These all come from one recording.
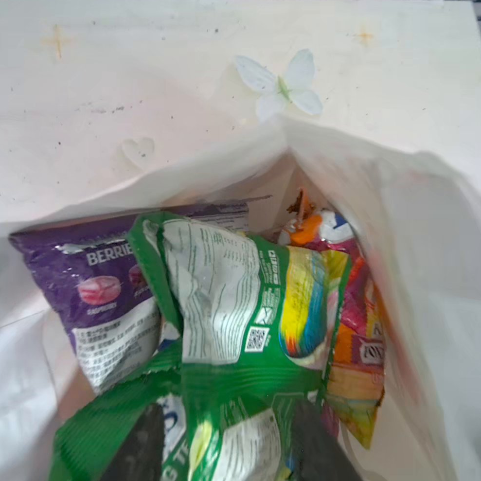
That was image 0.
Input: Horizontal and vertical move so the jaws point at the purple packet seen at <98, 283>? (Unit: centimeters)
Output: Left: 5.1 centimetres; up: 1.3 centimetres.
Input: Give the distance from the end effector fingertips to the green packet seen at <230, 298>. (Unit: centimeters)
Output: 5.2 centimetres.
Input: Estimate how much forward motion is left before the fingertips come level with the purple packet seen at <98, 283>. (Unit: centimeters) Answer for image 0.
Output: 4.9 centimetres.
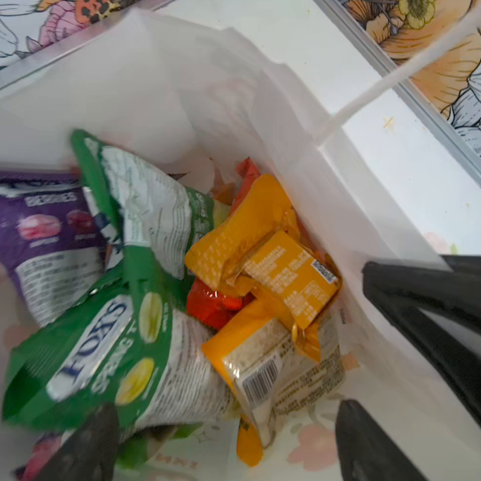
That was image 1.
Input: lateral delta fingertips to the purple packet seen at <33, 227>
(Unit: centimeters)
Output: Left: 8.9 centimetres.
